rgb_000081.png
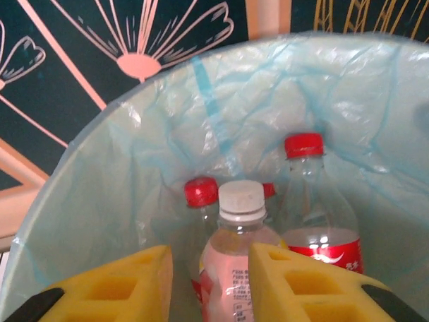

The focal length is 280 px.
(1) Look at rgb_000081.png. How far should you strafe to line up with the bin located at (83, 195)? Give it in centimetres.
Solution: left by 7.4
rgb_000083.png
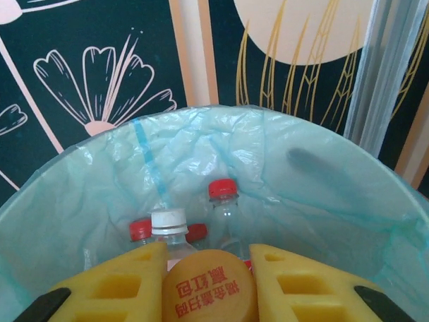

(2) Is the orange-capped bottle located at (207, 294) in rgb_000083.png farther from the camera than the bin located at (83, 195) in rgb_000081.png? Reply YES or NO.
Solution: NO
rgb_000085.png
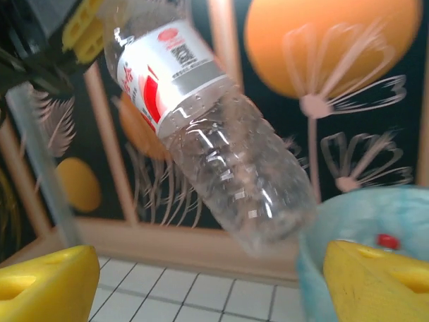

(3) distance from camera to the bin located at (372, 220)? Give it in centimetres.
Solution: 41.9
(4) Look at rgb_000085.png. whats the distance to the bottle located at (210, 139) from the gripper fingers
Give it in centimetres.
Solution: 8.5
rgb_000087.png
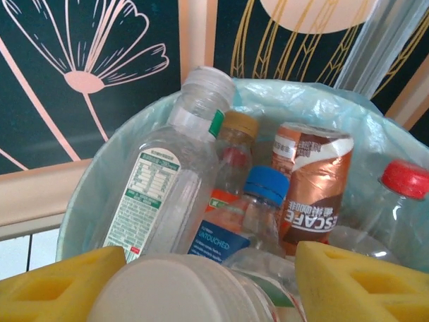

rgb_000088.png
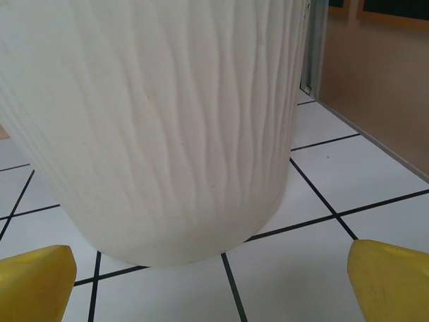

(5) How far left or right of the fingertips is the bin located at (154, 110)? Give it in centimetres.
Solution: left by 2.5
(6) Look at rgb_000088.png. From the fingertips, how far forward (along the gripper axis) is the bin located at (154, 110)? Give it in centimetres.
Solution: 6.0
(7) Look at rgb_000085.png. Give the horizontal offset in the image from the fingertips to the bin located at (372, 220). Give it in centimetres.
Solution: right by 25.5
